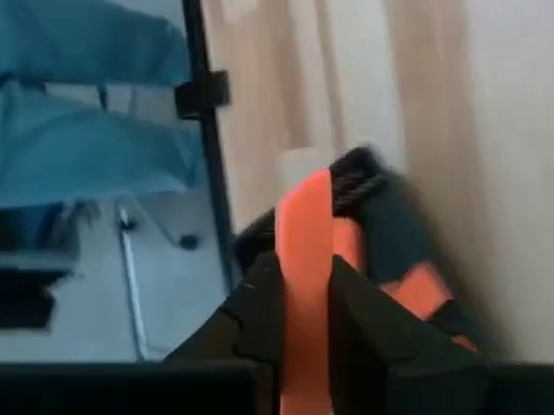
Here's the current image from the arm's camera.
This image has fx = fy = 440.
Which would the camera see as farther away: pixel (185, 114) or pixel (176, 204)? Reply in plain English.
Answer:
Pixel (176, 204) lies farther out.
hey which is further back, pixel (208, 116) or pixel (351, 410)
Reply in plain English.
Answer:
Pixel (208, 116) is more distant.
Need the closer of pixel (350, 393) and pixel (470, 68) to the camera. Reply in plain English.
Answer:
Pixel (350, 393) is the nearer one.
what depth is pixel (233, 321) at
Reply in plain English.
Answer:
Pixel (233, 321) sits about 0.070 meters away.
What's the as-the-crow-flies distance from pixel (470, 68) to pixel (208, 116)? Reply in plain English.
Answer:
Around 0.190 meters.
